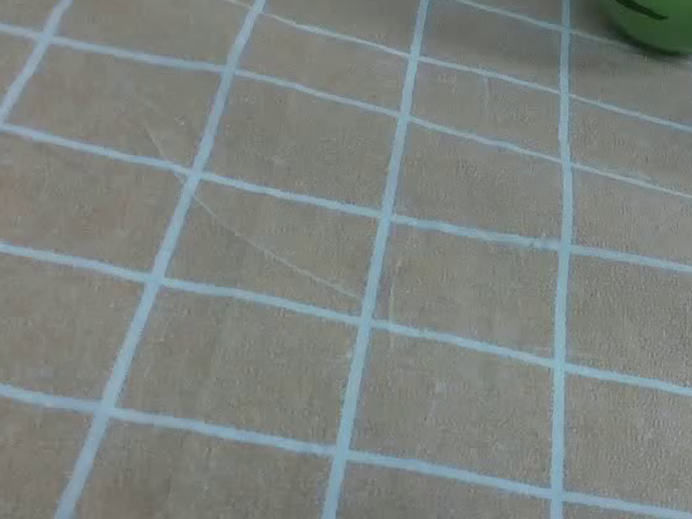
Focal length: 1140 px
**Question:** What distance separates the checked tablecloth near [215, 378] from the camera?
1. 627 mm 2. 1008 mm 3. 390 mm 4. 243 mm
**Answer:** 4

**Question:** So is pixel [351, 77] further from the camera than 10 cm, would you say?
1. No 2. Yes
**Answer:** 2

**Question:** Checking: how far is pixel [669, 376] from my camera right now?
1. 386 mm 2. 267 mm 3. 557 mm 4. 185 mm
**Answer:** 2

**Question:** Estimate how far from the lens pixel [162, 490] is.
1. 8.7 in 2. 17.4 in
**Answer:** 1

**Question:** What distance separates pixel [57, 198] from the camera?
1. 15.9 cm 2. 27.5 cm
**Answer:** 2

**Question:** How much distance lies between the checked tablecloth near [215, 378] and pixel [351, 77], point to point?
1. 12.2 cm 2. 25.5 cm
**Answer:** 1

